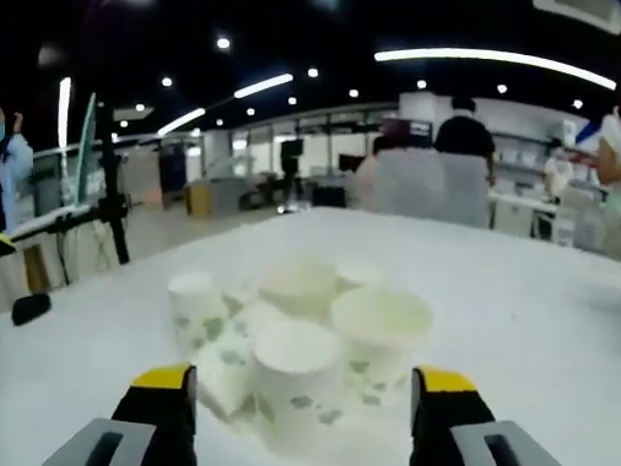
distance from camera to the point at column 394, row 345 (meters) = 0.141
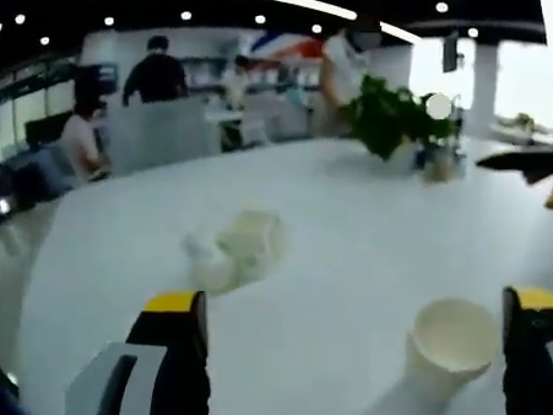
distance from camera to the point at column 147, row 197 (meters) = 0.701
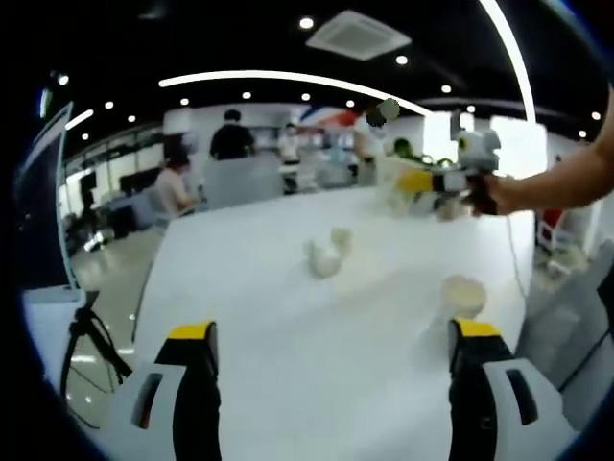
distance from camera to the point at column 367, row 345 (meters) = 0.272
